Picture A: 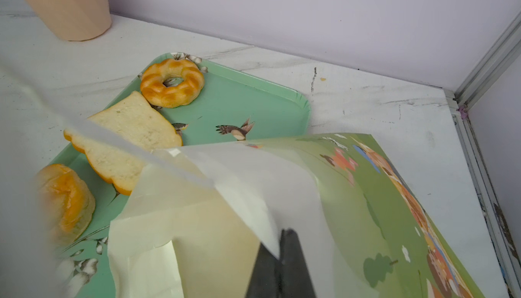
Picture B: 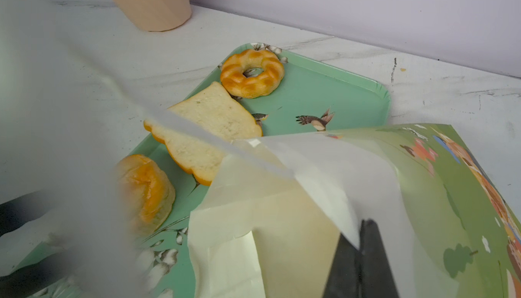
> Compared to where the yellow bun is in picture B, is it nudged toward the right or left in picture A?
Left.
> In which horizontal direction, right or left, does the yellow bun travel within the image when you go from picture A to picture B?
Right.
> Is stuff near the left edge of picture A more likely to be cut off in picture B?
No.
